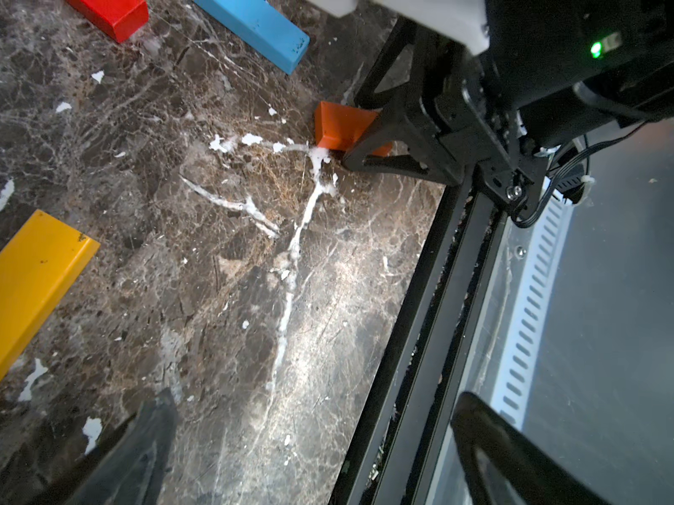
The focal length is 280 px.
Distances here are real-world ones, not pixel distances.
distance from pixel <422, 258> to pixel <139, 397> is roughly 0.220 m
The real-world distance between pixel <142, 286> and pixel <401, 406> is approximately 0.192 m.
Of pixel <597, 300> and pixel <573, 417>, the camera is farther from pixel <597, 300>.
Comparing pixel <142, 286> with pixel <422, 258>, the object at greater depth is pixel <422, 258>.
